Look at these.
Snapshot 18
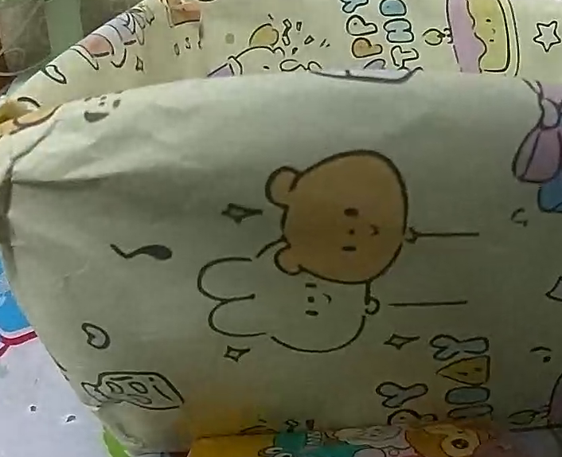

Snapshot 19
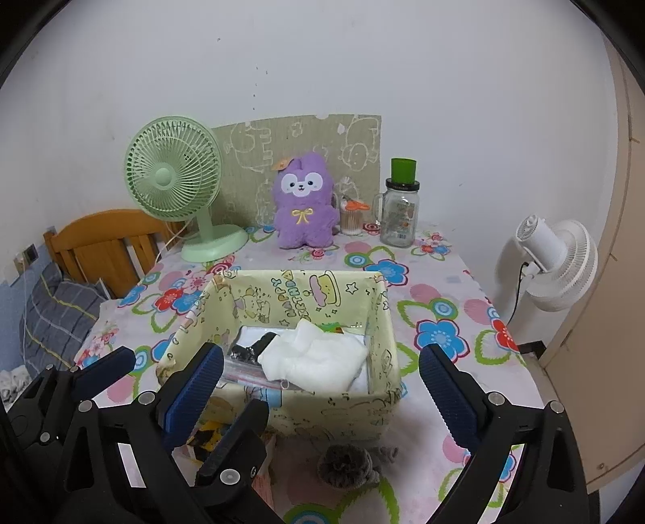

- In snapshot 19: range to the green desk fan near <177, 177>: 36.4 cm.
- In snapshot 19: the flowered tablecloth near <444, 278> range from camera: 41.4 cm.
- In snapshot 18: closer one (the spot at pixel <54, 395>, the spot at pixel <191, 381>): The spot at pixel <191, 381>.
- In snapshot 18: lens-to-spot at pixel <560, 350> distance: 9.1 cm.
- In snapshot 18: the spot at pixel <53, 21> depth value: 41.4 cm.
